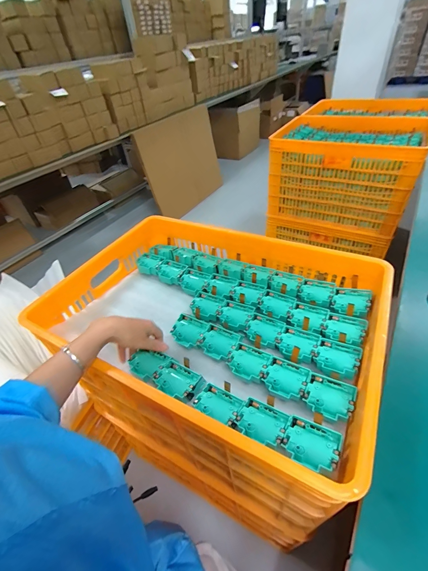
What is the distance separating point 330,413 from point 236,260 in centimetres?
44.2

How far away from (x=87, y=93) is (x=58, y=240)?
4.304 feet

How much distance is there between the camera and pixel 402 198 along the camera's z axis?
3.854 feet

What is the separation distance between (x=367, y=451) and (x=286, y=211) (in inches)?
53.03

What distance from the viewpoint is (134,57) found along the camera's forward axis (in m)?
1.743

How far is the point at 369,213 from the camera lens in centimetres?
128.6

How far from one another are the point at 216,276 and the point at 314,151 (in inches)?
34.72

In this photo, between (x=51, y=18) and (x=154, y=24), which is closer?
(x=51, y=18)

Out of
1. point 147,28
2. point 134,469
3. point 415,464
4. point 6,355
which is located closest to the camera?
point 415,464

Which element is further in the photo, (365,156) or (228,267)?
(365,156)

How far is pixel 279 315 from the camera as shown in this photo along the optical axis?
0.604 m

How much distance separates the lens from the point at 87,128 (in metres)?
1.624

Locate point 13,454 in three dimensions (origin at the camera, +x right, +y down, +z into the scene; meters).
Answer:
(-0.162, 0.136, 0.219)

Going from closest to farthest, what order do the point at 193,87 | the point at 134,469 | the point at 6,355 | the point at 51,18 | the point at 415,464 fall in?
the point at 415,464
the point at 6,355
the point at 134,469
the point at 51,18
the point at 193,87

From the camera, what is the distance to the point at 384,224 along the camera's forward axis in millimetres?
1276

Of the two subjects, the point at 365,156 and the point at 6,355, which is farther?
the point at 365,156

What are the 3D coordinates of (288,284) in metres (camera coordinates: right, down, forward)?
(0.181, -0.002, 0.660)

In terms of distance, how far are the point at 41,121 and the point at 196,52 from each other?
4.792ft

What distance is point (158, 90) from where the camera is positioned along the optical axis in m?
1.969

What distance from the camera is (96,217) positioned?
2.623 metres

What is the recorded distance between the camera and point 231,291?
0.674 meters

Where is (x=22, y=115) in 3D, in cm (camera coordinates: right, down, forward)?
(-92.3, -82.0, 131.0)

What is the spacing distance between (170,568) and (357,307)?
1.778 ft
